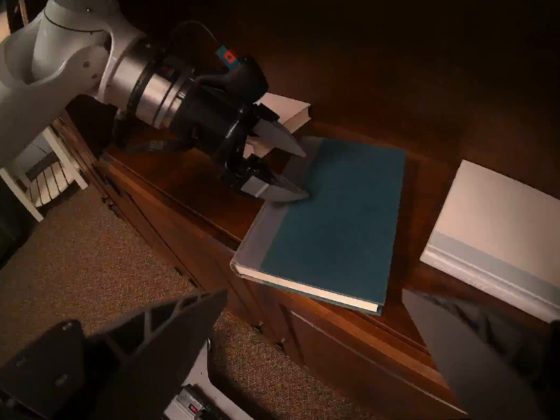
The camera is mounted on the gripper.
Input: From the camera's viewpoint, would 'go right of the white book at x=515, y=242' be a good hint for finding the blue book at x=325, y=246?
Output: no
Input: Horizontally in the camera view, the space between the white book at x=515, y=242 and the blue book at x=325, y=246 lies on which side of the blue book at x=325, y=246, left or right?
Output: right
